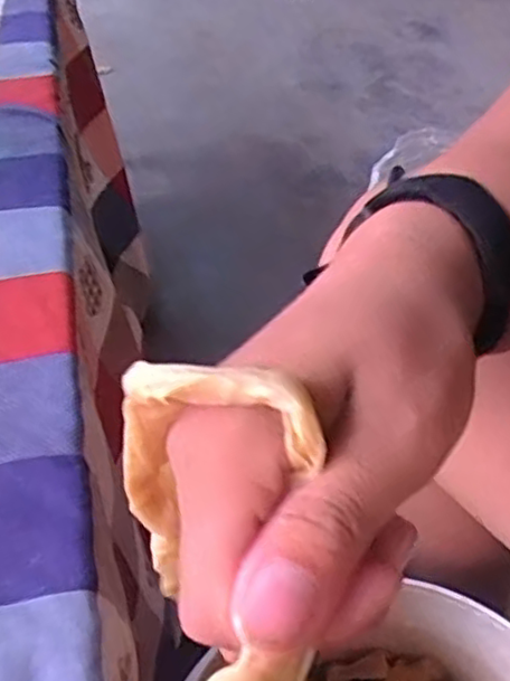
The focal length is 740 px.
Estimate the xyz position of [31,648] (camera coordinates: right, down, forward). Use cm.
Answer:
(-9.7, 13.4, 31.7)

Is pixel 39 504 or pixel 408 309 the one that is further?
pixel 39 504

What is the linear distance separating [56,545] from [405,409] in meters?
0.238

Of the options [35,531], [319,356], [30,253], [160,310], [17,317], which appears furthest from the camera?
[160,310]

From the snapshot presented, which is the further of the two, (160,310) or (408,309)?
(160,310)

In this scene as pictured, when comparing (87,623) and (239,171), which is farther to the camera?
(239,171)

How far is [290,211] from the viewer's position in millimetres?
1142

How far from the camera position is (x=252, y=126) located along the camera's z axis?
134.3 centimetres

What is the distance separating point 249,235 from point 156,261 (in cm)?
15.7

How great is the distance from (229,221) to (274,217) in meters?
0.070

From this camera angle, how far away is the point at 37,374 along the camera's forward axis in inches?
16.85

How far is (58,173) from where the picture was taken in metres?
0.573

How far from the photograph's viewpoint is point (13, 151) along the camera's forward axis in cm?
58.7

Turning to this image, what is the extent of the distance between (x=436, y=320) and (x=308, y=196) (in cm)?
100.4

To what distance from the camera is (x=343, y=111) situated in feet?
4.599

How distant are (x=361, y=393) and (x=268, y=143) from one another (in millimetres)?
1178

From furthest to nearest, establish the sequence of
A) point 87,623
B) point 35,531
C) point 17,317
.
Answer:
point 17,317 → point 35,531 → point 87,623

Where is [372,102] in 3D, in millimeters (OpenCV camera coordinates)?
(226, -457, 1443)

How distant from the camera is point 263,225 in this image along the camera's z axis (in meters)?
1.114

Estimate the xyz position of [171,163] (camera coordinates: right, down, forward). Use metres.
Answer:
(-0.141, -0.298, 1.255)

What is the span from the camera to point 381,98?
1.455m

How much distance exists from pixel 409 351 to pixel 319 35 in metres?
1.585

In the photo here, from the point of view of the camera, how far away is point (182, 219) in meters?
1.107
